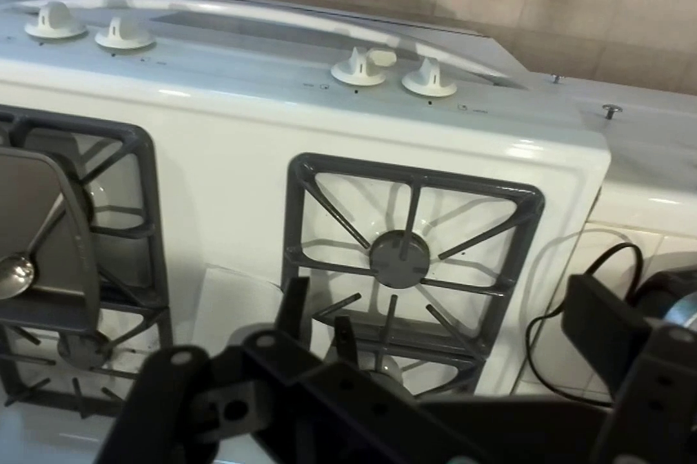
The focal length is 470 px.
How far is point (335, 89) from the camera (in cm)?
48.6
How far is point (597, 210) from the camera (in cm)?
47.8
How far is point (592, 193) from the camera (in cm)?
46.9
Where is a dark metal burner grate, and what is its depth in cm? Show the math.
Pixel: (430, 342)
Endpoints: (283, 261), (511, 294)
Apparent span = sqrt((511 - 283)**2 + (294 - 261)**2) = 230 px
Actual span ~ 26.0 cm
Depth = focal length * actual span / apparent span = 470 * 26.0 / 230 = 53.1 cm
